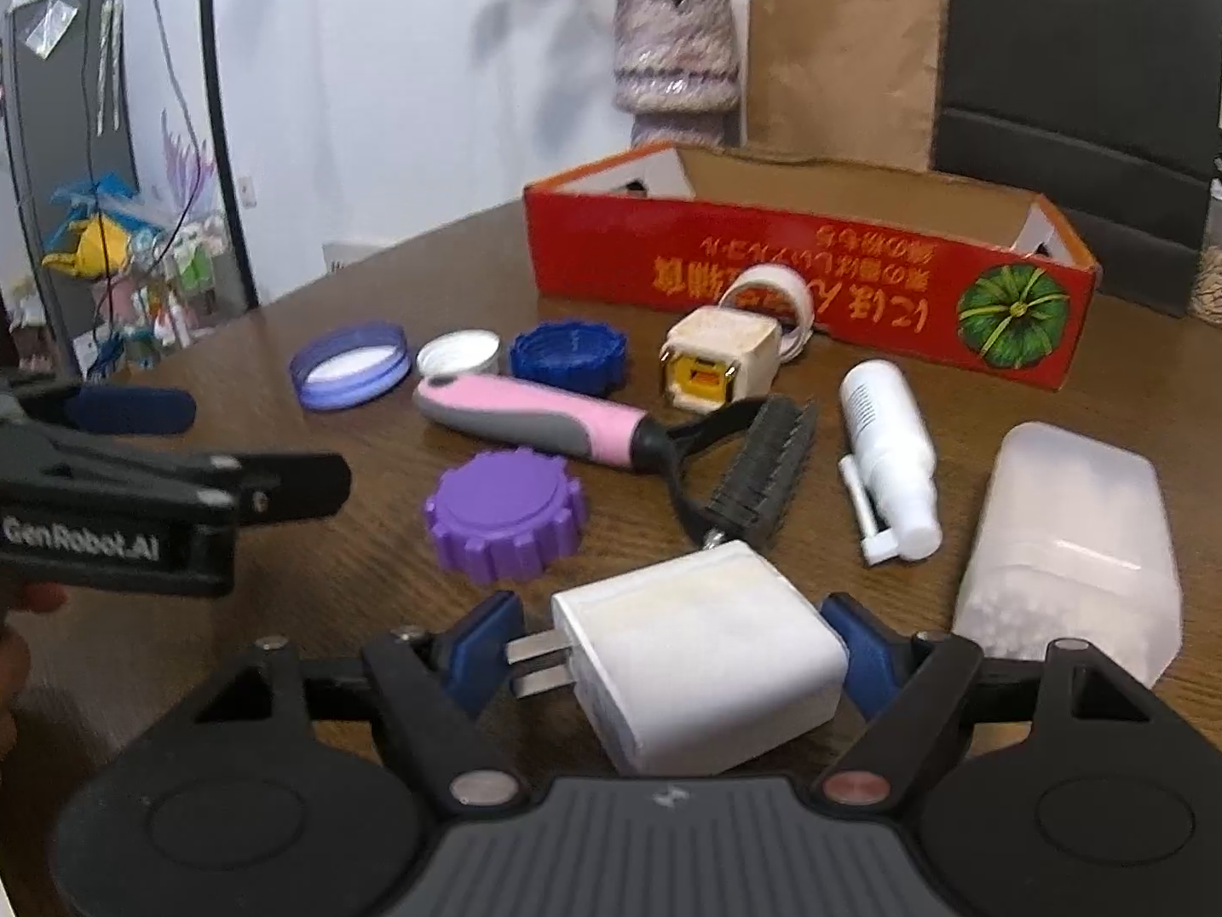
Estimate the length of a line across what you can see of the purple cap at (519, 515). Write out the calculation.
Physical size ≈ 5.3 cm
Endpoints: (426, 525), (586, 508)
Size in pixels = √((586 − 426)² + (525 − 508)²) = 161 px
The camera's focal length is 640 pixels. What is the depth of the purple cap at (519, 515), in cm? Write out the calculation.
Distance from the camera = focal length × physical size / size in pixels = 640 × 5.3 / 161 = 21.1 cm
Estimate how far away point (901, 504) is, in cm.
19.5
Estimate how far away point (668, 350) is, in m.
0.27
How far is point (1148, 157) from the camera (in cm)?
37.4
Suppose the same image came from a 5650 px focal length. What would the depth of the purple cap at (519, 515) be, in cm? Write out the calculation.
Distance from the camera = focal length × physical size / size in pixels = 5650 × 5.3 / 161 = 186.0 cm
